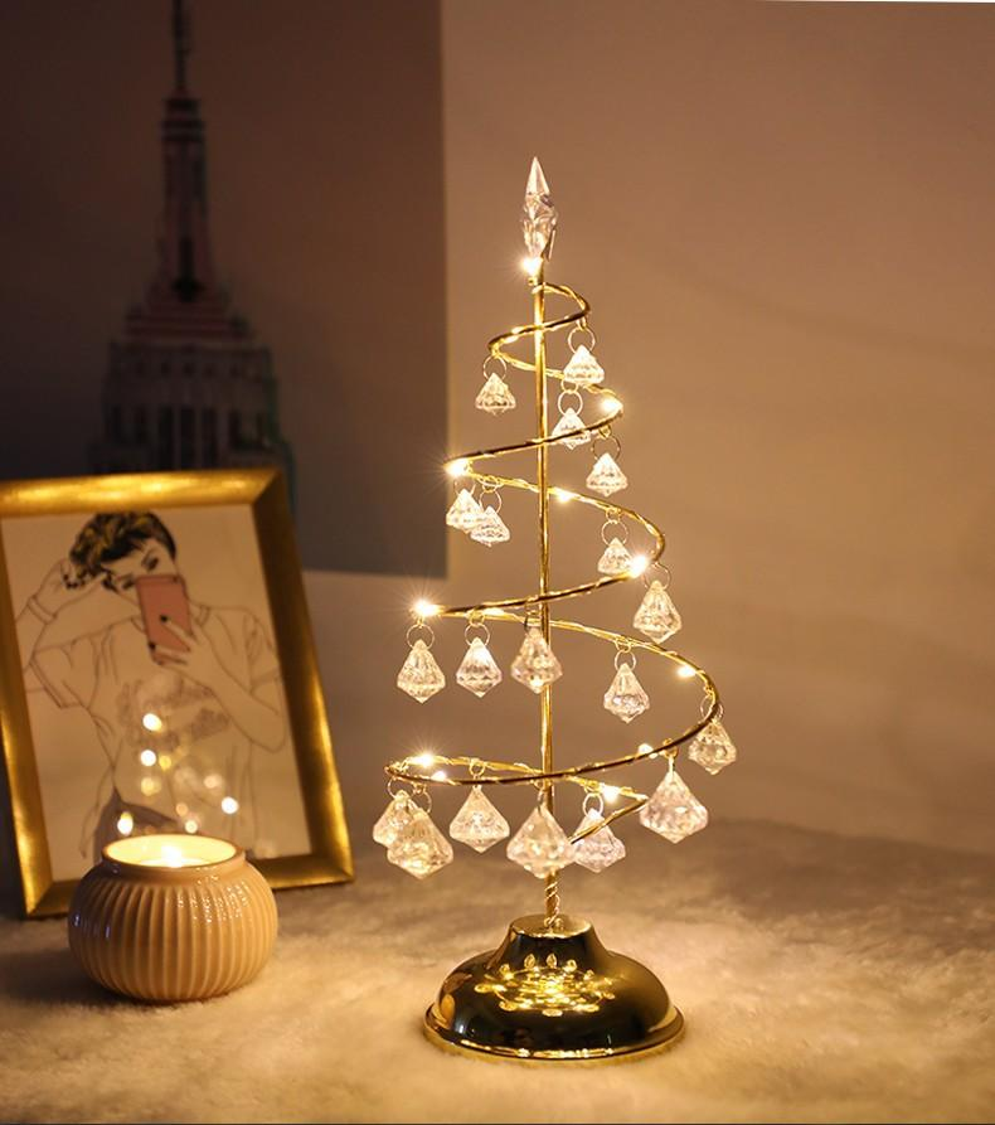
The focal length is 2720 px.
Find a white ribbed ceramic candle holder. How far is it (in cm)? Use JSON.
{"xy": [173, 919], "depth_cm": 102.8}
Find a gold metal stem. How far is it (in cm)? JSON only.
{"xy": [542, 565], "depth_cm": 101.0}
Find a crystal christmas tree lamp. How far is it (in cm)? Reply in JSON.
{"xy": [551, 947], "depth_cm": 101.3}
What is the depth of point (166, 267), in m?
1.311
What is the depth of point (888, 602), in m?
1.232
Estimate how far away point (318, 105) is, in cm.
128.2
